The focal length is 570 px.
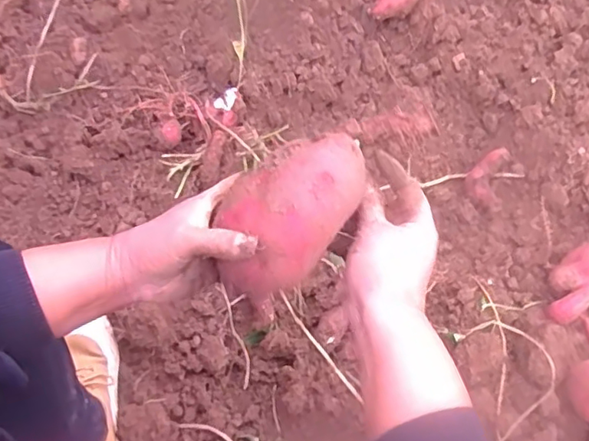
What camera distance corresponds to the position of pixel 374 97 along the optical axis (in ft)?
3.502

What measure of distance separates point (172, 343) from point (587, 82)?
84.4 centimetres

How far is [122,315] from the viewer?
2.585ft

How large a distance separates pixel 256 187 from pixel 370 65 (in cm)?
77.1

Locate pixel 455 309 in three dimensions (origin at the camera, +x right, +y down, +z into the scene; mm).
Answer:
(240, 134, 854)

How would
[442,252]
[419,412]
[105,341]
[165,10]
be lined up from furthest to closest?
[165,10] > [442,252] > [105,341] > [419,412]

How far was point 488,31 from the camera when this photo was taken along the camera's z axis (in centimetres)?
113.0

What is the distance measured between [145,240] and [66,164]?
1.962 feet

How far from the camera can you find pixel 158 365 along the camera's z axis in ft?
2.723

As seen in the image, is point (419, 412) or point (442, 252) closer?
point (419, 412)

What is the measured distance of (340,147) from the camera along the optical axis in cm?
38.5

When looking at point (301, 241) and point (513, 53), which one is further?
point (513, 53)

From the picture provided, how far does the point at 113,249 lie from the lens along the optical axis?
0.393 meters

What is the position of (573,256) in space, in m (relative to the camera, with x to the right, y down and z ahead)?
(0.418, 0.053, 0.860)

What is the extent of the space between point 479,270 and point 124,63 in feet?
2.310

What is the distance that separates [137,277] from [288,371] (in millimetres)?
493

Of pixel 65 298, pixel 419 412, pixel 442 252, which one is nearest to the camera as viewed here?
pixel 419 412

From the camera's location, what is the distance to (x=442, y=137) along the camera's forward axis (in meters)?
1.054

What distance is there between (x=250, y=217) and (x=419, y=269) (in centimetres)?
12.2

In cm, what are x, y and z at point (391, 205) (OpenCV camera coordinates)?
(7.6, -1.2, 44.7)

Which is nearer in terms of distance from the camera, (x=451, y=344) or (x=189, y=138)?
(x=451, y=344)

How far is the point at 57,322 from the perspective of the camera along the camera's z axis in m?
0.392

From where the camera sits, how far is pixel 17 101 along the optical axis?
100.0cm
